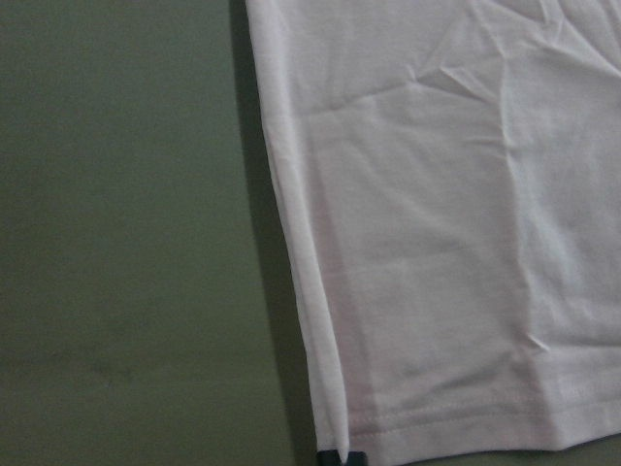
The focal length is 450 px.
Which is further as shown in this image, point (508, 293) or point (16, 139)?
point (508, 293)

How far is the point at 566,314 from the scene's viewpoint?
0.605ft

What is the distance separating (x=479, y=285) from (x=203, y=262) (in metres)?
0.108

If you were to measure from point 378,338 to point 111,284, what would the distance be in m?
0.100

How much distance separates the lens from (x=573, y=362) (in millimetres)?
184

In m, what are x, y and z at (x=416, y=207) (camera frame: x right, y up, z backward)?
(0.042, 0.011, -0.178)

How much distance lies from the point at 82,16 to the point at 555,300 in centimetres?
21.3

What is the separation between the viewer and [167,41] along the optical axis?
0.168m

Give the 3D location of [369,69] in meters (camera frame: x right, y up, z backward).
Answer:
(0.023, 0.066, -0.178)

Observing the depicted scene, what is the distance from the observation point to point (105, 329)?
0.159 meters

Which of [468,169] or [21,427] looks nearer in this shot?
[21,427]

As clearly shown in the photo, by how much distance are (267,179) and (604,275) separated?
0.476ft

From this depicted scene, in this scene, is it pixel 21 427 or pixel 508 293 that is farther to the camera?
pixel 508 293

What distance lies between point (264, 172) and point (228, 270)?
0.039 m

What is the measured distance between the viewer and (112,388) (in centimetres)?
15.8

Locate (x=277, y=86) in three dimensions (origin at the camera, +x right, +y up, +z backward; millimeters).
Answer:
(-13, 57, -173)

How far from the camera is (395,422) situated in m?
0.172

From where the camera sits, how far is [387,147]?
17.7cm

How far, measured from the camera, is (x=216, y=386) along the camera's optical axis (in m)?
0.163

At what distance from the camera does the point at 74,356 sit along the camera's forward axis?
157 mm

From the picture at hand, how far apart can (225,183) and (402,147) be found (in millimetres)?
70
